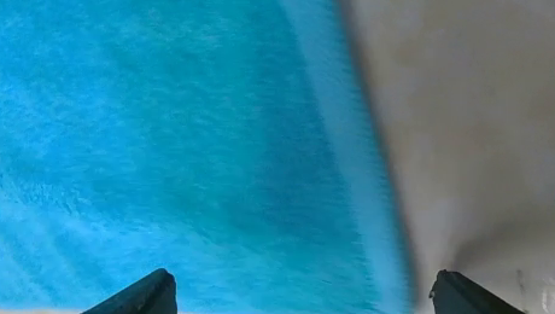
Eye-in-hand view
Question: Which has the lower depth value, pixel <40, 46> or pixel <551, 306>?
Answer: Pixel <551, 306>

Question: Pixel <28, 48>: less than 10 centimetres from camera?
Answer: Nope

Question: Using depth, how far is pixel <120, 277> from pixel <28, 48>?
Answer: Roughly 9.8 centimetres

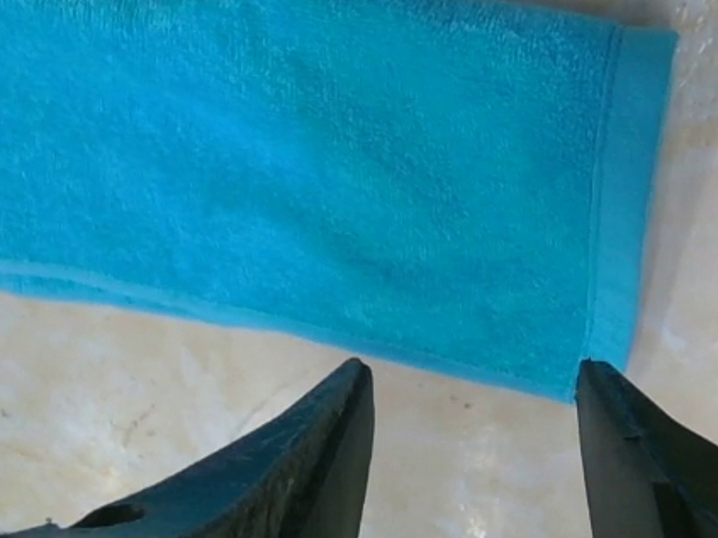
Question: Which has the lower depth value, pixel <274, 146> or pixel <698, 102>?
Answer: Pixel <698, 102>

Question: Pixel <418, 304>: less than 20 centimetres from camera?
Answer: Nope

Question: Using depth, how far is pixel <698, 102> from pixel <418, 304>?
Answer: Roughly 10.9 centimetres

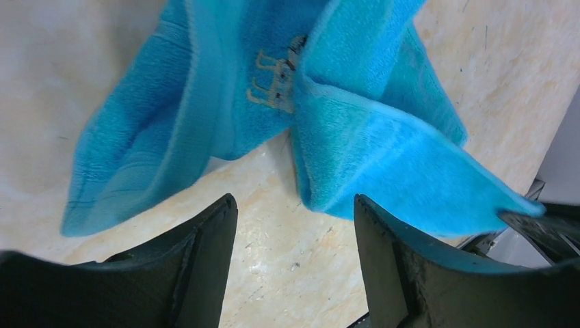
Question: Which has the lower depth value, pixel <269, 166> or pixel <506, 149>?
Answer: Pixel <269, 166>

Question: Pixel <482, 125>: less than 28 centimetres from camera?
Answer: Nope

Question: Using depth, how far is pixel <123, 217> from pixel <317, 206>?
Answer: Roughly 11.2 centimetres

